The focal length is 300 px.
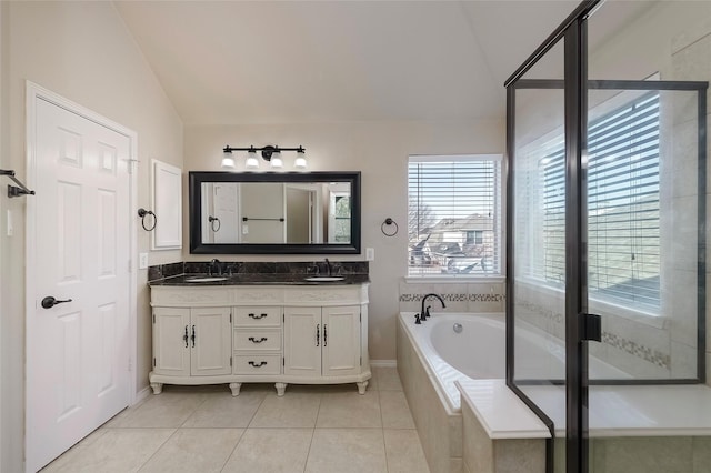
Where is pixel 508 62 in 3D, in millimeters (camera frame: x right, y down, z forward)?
(1179, -1341, 2324)

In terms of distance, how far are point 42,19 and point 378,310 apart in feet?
9.84

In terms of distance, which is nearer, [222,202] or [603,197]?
[603,197]

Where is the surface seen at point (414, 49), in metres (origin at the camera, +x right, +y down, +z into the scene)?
(0.47, -1.48, 2.38)

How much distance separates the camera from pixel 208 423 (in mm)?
2053

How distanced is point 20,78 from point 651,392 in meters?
3.04

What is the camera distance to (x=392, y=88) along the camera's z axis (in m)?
2.66

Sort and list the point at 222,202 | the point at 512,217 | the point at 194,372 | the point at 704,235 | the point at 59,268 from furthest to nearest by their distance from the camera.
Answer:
the point at 222,202, the point at 194,372, the point at 59,268, the point at 512,217, the point at 704,235

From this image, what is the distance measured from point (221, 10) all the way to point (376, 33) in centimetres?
113

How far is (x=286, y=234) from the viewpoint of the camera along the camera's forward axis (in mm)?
2947

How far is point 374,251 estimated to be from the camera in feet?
9.64

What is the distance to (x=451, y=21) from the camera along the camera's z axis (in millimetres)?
2219

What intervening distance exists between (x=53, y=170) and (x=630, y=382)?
9.34 ft

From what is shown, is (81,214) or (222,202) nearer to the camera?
(81,214)

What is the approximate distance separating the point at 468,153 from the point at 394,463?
101 inches

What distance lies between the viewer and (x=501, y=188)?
2973mm

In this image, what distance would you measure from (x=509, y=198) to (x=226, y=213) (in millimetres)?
2510

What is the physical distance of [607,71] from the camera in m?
1.03

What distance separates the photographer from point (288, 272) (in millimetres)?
2930

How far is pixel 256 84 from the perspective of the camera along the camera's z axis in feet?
8.63

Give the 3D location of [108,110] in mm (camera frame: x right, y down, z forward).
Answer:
(-1705, -870, 2078)

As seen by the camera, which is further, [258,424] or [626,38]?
[258,424]

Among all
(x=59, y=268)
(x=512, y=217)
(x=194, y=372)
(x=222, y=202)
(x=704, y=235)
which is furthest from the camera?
(x=222, y=202)
